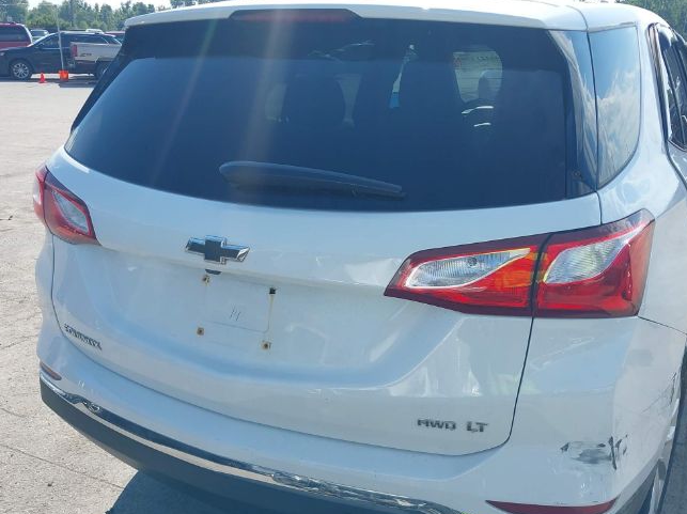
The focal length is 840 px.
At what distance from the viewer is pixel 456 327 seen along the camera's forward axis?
6.91 ft

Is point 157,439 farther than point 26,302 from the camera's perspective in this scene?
No

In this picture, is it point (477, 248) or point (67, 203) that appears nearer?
point (477, 248)

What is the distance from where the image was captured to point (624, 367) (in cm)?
214

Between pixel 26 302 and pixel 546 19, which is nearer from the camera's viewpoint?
pixel 546 19

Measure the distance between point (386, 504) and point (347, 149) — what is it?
0.97 metres

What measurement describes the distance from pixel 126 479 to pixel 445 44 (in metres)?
2.34

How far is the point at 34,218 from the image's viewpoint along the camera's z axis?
824 centimetres

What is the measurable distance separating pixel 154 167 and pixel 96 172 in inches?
10.5

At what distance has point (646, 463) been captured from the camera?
7.83ft

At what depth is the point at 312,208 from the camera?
2.26 metres

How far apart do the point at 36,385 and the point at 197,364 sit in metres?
2.41

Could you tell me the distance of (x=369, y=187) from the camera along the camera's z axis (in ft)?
7.23

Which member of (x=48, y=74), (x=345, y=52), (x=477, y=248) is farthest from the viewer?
(x=48, y=74)

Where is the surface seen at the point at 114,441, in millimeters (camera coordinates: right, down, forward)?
(-732, 593, 2704)

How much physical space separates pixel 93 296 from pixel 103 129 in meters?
0.60

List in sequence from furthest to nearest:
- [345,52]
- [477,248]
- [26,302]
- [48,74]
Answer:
[48,74] → [26,302] → [345,52] → [477,248]

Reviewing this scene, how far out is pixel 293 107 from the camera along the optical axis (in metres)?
2.47

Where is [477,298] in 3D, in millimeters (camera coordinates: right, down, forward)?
(335, 104, 2082)

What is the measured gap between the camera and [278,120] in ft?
8.11

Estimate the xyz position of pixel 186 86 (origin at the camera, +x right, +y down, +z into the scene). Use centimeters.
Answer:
(-50, -55, 274)

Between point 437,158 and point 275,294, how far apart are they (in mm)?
573

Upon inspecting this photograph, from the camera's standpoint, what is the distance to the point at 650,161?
2599 millimetres
